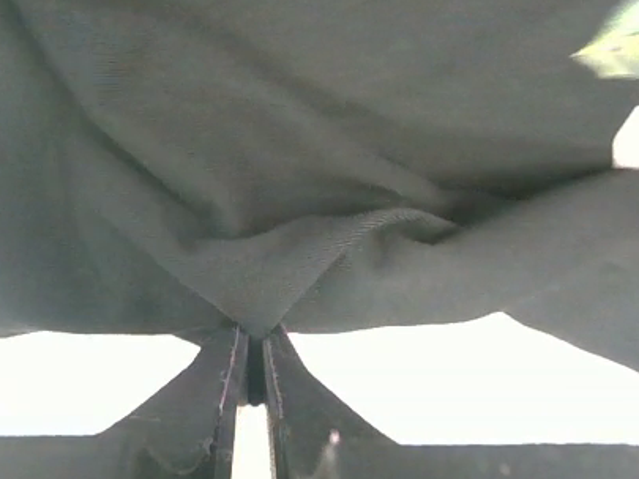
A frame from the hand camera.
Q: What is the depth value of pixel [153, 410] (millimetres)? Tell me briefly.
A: Looks like 87 millimetres.
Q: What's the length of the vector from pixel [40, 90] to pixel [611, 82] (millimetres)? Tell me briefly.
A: The distance is about 158 millimetres.
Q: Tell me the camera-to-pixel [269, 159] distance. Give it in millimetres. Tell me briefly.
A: Maybe 171 millimetres.
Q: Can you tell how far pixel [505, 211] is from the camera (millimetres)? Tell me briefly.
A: Pixel [505, 211] sits about 195 millimetres away.
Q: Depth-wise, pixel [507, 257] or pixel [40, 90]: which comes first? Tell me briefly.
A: Pixel [40, 90].
